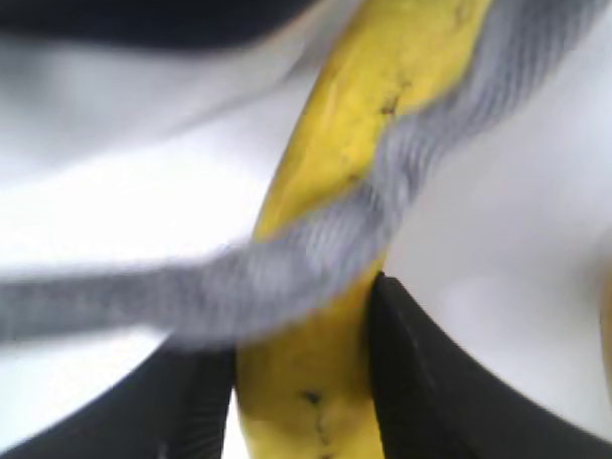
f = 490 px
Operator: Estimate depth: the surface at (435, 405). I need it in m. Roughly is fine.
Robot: 0.07 meters
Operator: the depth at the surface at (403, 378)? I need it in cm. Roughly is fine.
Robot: 9 centimeters
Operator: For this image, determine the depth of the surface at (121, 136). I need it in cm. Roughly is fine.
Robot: 16 centimeters
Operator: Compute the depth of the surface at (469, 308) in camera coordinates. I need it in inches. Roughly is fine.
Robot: 6 inches
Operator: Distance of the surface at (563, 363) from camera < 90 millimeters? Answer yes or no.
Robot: no
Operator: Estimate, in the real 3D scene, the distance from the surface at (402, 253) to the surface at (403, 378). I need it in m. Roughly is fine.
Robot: 0.07 meters
